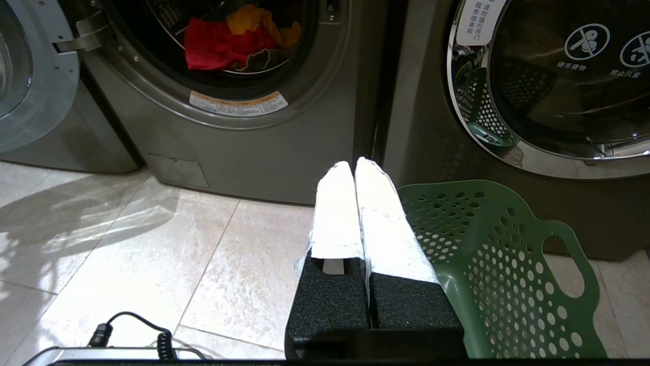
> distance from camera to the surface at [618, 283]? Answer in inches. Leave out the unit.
30.1
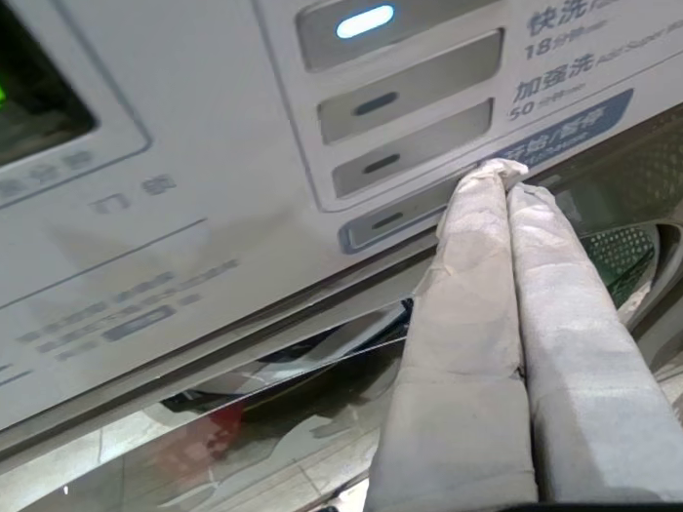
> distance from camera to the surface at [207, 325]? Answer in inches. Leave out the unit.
6.7
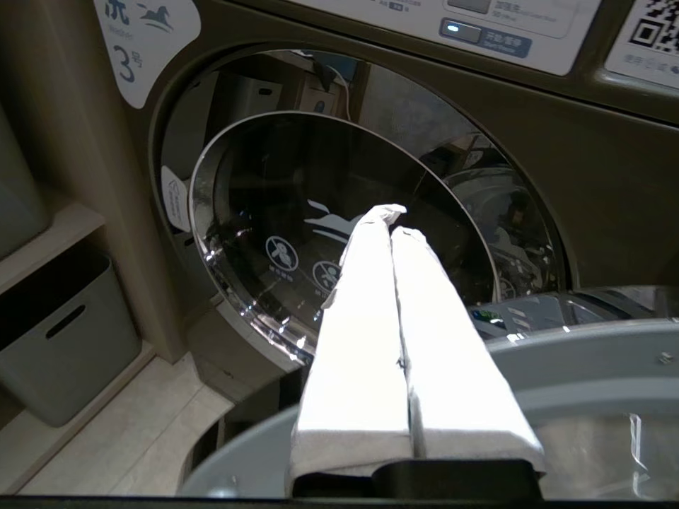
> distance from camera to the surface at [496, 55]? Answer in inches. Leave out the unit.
11.7
